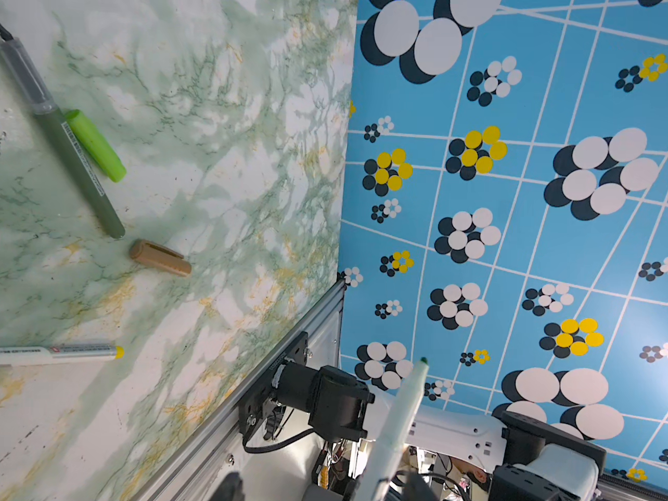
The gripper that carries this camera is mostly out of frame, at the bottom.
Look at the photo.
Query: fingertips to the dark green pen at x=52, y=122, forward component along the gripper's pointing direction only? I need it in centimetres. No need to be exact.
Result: 15 cm.
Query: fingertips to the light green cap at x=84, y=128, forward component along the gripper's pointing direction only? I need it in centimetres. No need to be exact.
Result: 16 cm.
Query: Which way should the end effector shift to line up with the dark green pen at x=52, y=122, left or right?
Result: Left.
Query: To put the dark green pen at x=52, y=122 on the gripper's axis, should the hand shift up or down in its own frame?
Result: Up.
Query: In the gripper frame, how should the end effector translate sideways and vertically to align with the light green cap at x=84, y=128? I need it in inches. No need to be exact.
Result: Left by 5 in / up by 3 in.
